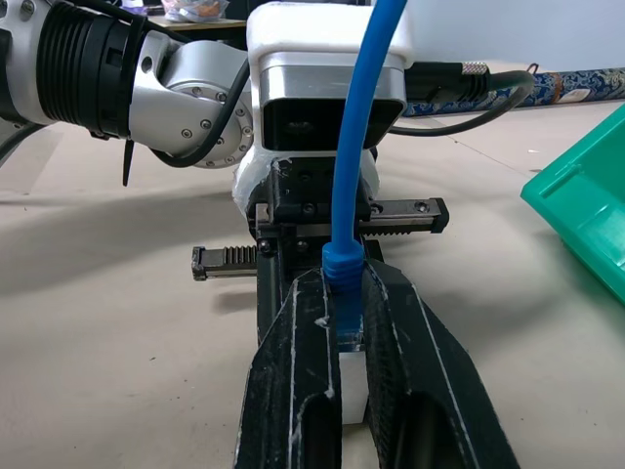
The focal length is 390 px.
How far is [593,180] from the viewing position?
192 mm

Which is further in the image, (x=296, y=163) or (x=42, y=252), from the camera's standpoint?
(x=42, y=252)

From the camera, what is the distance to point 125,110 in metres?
0.19

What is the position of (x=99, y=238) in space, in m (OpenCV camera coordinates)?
(-0.117, 0.003, 0.214)

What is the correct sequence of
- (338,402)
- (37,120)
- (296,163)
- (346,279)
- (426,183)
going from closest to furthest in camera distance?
(338,402) → (346,279) → (296,163) → (37,120) → (426,183)

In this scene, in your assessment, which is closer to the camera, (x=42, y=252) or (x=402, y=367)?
(x=402, y=367)

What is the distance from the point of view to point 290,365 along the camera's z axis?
6.2cm

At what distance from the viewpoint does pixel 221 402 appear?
0.426 ft

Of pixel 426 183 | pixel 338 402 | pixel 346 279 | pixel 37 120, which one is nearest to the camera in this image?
pixel 338 402

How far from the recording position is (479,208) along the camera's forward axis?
24.4cm

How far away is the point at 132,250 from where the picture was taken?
203mm

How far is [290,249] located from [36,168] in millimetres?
279

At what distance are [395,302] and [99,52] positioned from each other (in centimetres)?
18.7

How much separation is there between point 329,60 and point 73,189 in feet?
0.79

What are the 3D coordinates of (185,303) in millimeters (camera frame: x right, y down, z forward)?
(-54, 31, 170)

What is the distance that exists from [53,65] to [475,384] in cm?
21.6

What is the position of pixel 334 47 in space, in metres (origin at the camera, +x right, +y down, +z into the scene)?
(0.008, -0.053, 0.108)

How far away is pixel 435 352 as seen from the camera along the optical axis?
6.4cm

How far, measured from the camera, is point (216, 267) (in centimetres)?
16.8

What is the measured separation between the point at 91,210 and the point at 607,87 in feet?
1.84

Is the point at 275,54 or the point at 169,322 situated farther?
the point at 169,322

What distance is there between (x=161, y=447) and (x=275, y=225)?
0.08m

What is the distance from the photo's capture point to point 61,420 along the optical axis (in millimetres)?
124
